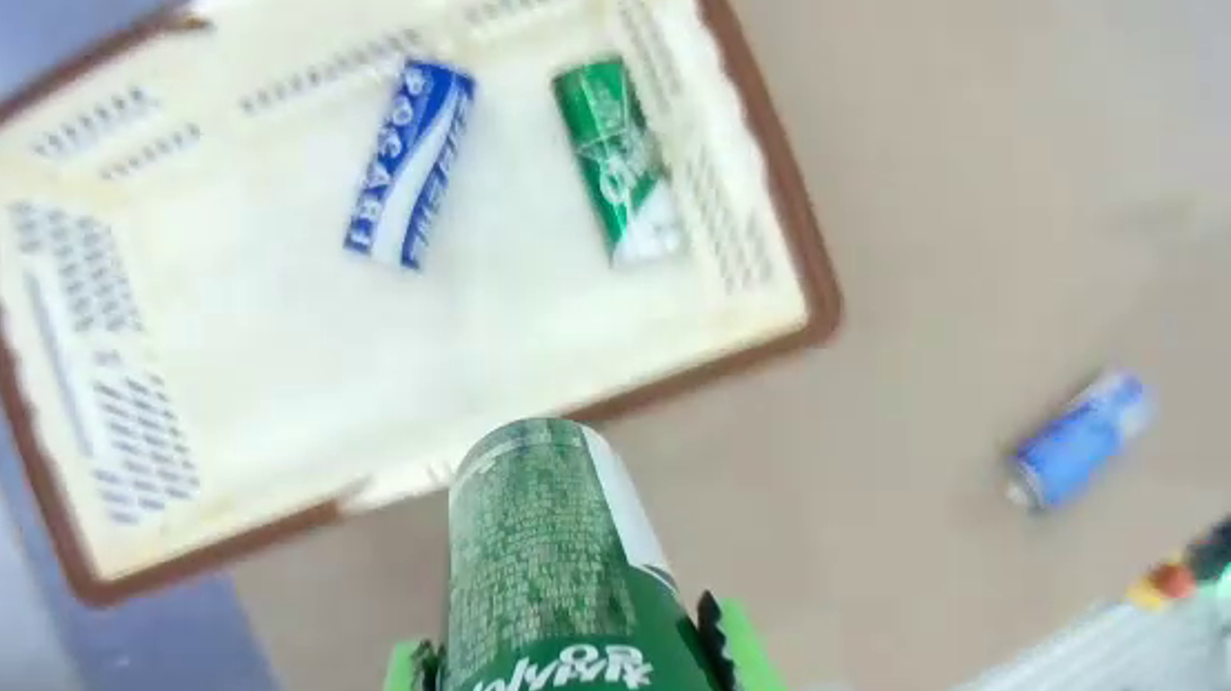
Ignore everything else; how wide is the blue can @ column 405, row 163?

Somewhere near 5cm.

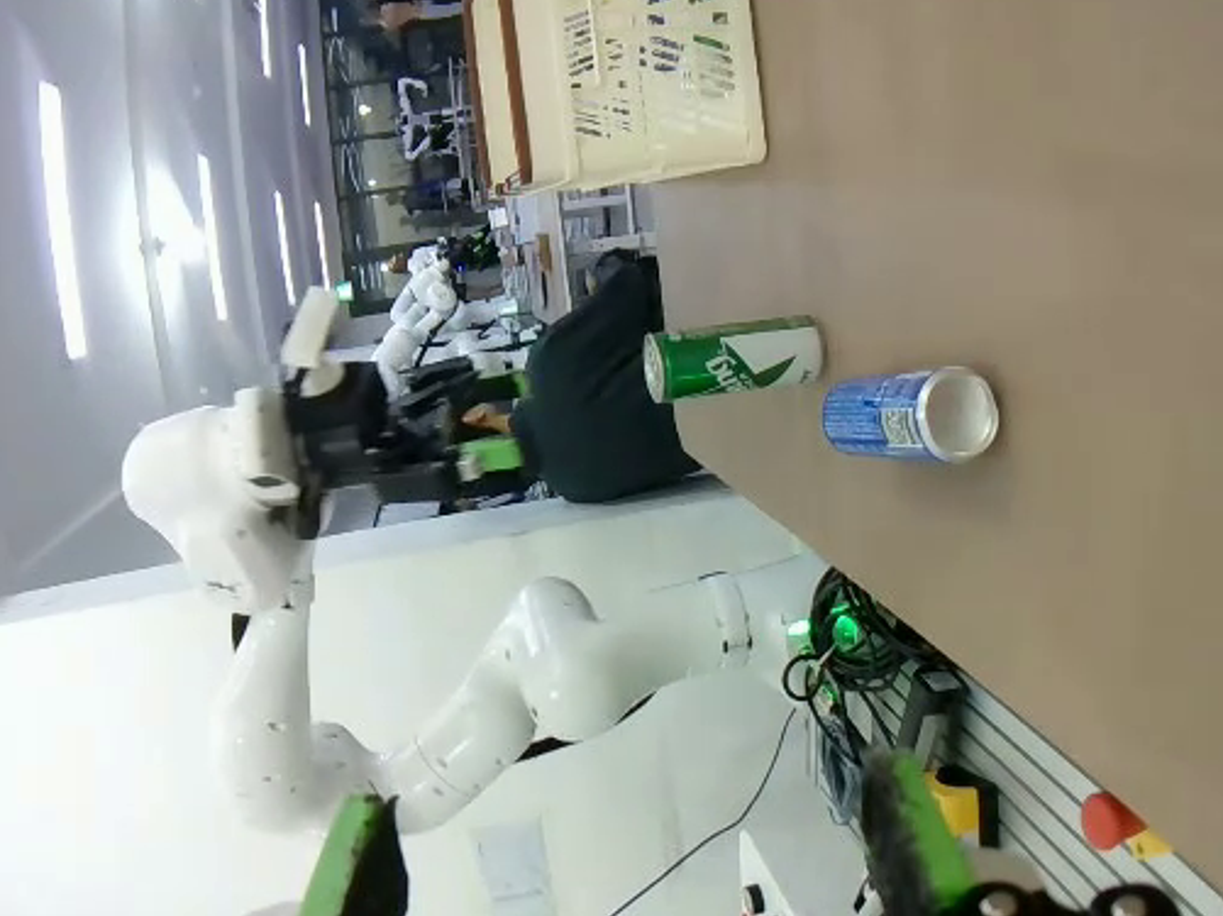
Ignore everything else; how wide is the green can @ column 735, row 362?

Somewhere near 5cm.

